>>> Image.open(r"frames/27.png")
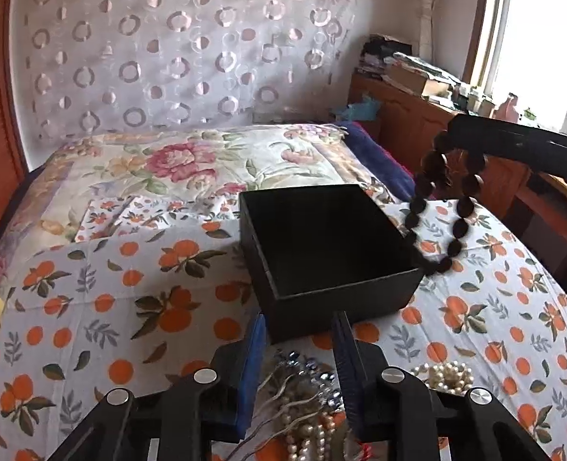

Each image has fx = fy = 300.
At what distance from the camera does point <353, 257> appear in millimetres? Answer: 298 millimeters
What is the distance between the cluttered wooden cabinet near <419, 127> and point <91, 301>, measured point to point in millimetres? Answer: 1775 millimeters
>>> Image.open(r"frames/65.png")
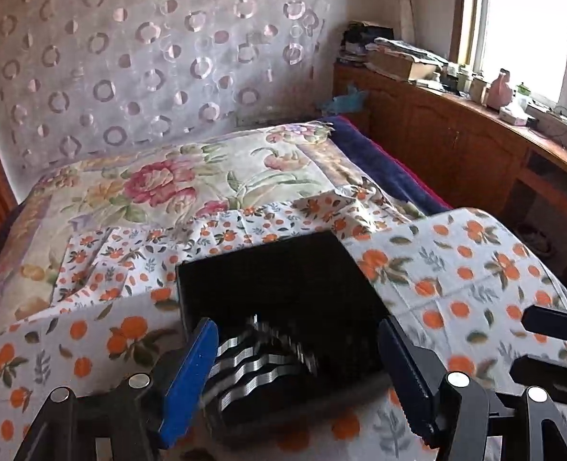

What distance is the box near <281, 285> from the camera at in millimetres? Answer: 240 millimeters
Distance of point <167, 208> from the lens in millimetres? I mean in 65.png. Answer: 840 millimeters
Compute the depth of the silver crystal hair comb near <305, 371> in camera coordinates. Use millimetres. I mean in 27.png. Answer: 197 millimeters
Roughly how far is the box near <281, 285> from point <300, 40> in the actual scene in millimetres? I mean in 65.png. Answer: 2006 millimeters
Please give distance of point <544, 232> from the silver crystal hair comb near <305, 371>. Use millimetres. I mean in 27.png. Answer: 1760 millimeters
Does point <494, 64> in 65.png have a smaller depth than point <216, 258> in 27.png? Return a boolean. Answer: false
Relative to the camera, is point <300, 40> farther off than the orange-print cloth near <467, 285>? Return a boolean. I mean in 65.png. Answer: true
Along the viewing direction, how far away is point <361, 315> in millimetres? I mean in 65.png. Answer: 204 millimeters
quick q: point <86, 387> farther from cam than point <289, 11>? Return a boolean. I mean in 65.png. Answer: false
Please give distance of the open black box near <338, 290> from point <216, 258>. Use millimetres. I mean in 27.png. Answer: 137 millimeters
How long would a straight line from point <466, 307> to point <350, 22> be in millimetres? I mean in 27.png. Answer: 2202 millimeters
